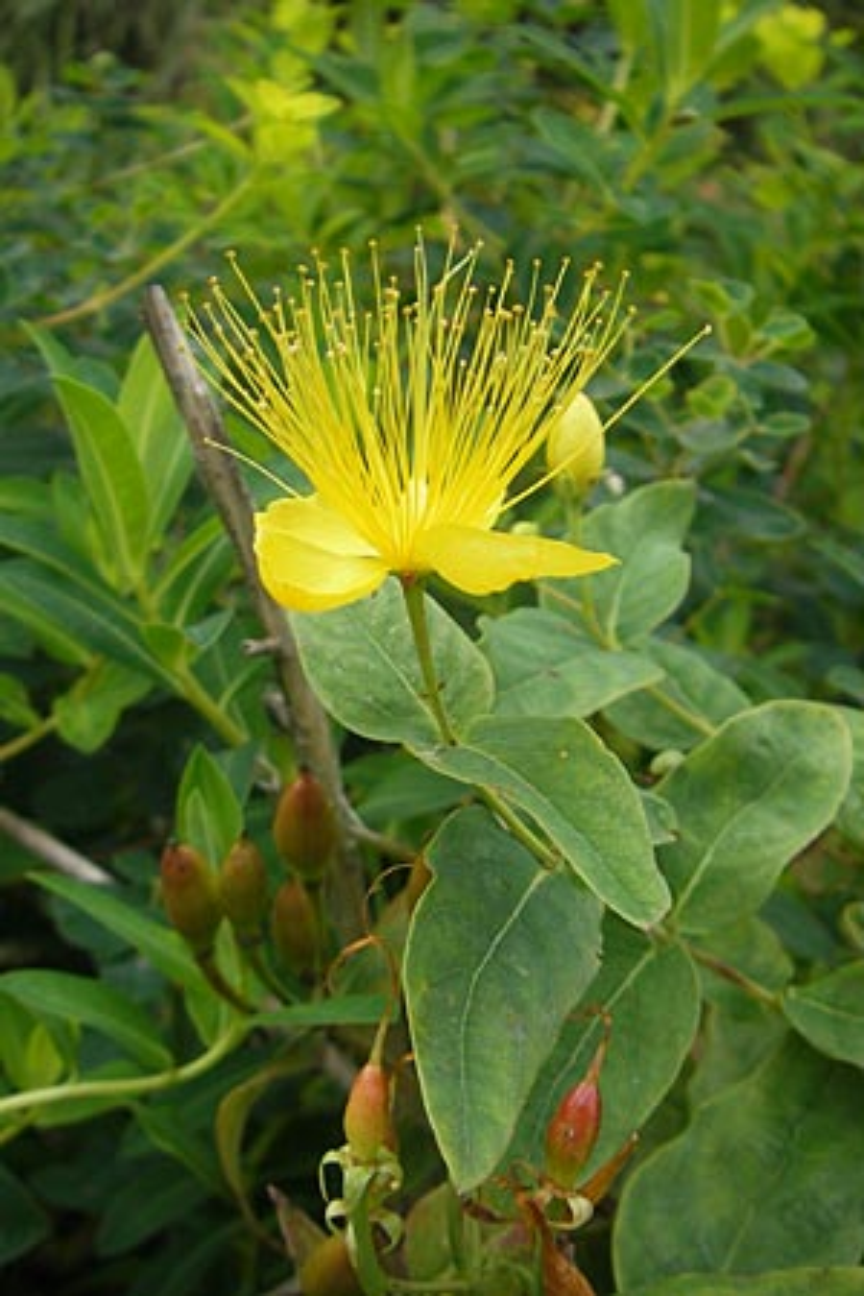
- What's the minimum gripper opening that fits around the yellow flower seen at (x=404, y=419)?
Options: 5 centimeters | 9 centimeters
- 5 centimeters
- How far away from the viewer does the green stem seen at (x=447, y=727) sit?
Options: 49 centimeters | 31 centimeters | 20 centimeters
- 31 centimeters
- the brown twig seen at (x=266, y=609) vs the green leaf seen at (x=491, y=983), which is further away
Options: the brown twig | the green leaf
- the brown twig
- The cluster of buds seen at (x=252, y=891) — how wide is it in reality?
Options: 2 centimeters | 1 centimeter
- 2 centimeters
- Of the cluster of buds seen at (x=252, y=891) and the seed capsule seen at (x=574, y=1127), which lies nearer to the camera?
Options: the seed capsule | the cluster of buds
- the seed capsule
